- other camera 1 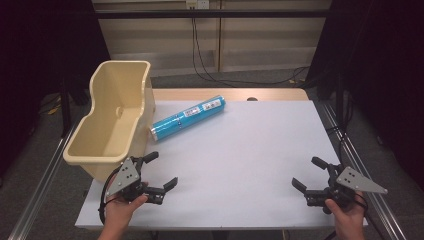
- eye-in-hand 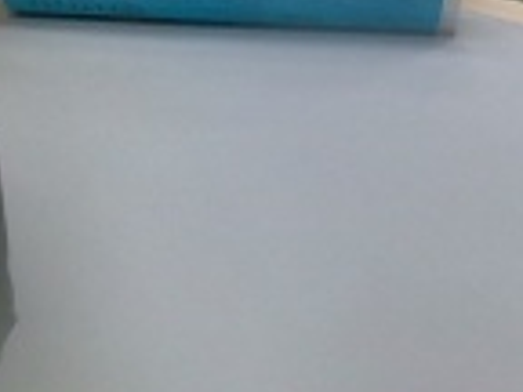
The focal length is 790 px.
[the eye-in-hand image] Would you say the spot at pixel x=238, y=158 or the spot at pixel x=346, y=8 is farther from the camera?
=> The spot at pixel x=346, y=8
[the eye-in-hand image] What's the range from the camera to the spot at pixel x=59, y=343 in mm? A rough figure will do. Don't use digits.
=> Two hundred fifty-six millimetres
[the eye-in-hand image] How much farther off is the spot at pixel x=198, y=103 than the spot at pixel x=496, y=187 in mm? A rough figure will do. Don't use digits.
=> Seventy-nine millimetres
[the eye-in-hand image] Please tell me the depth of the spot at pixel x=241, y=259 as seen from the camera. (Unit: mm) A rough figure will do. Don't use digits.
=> Two hundred eighty-nine millimetres
